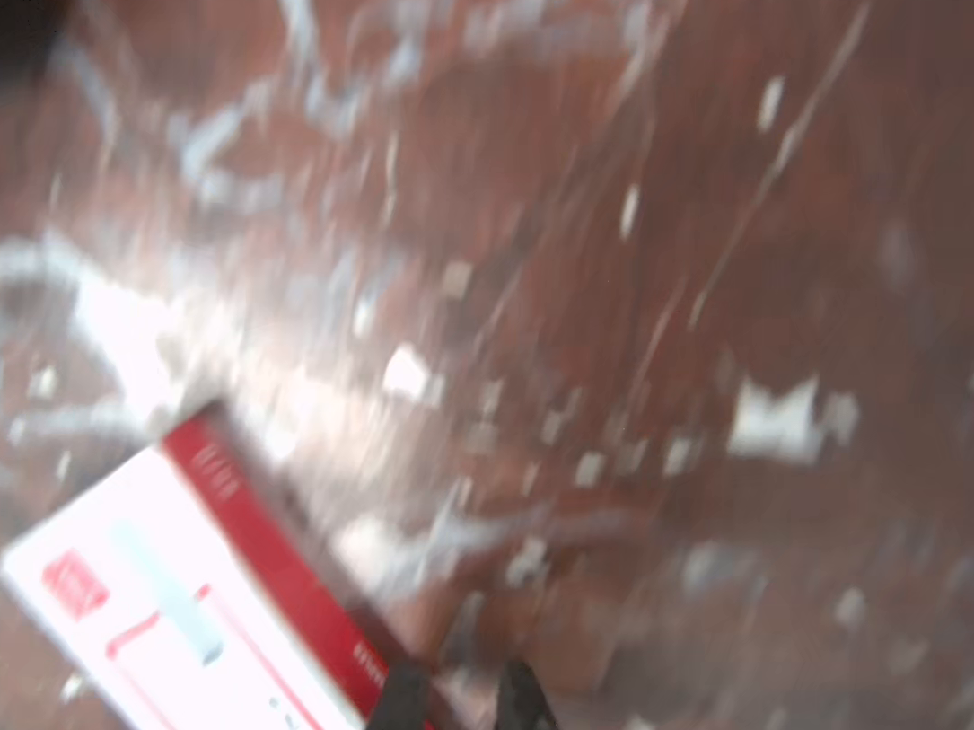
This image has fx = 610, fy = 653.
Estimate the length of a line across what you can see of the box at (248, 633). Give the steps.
Physical size ~ 4.1 cm
Opposite edges: (130, 726), (319, 578)
Size in the image = sqrt((319 - 130)**2 + (726 - 578)**2) = 240 px
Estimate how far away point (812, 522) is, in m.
0.084
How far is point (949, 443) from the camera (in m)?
0.077
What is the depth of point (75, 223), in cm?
8.9
